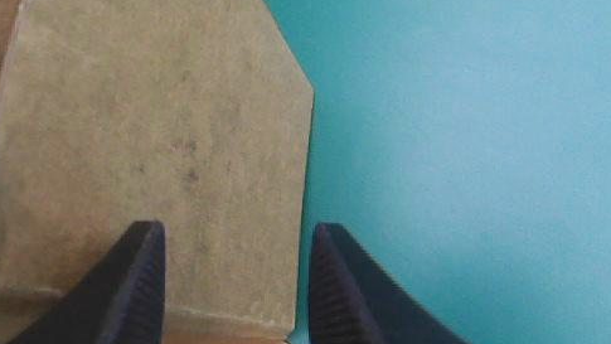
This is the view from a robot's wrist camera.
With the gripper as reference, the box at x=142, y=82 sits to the left.
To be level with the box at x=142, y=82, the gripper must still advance 2.5 cm.
